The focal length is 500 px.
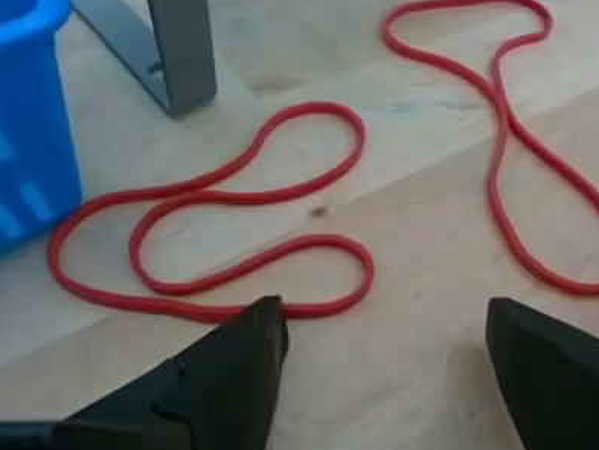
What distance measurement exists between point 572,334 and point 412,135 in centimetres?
8.4

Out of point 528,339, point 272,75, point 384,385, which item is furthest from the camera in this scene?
point 272,75

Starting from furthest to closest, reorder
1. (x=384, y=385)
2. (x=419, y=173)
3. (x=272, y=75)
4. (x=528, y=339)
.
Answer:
(x=272, y=75), (x=419, y=173), (x=384, y=385), (x=528, y=339)

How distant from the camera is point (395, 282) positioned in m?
0.124

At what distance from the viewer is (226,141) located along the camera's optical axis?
0.149 m

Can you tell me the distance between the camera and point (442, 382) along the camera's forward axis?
4.35 inches

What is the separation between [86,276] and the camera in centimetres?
12.6

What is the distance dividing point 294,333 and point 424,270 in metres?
0.037

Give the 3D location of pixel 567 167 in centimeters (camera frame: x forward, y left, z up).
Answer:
(14.1, -8.0, 1.7)

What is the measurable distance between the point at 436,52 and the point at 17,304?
148 millimetres

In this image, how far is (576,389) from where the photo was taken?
7.0cm

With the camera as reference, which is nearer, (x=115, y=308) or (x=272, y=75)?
(x=115, y=308)

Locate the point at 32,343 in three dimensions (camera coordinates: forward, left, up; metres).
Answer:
(0.118, 0.061, -0.027)

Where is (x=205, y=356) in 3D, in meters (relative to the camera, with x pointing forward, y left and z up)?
(0.077, 0.014, -0.020)

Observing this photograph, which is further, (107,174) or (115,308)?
(107,174)

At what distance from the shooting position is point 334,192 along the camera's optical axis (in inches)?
5.47

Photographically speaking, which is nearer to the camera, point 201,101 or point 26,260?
point 26,260

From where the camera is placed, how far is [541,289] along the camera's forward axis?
0.123 meters

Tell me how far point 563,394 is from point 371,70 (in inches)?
4.78

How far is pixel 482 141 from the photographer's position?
5.84 inches

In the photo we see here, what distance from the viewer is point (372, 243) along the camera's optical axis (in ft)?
0.427

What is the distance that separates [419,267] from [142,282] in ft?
0.229

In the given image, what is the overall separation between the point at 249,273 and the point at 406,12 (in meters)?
0.119
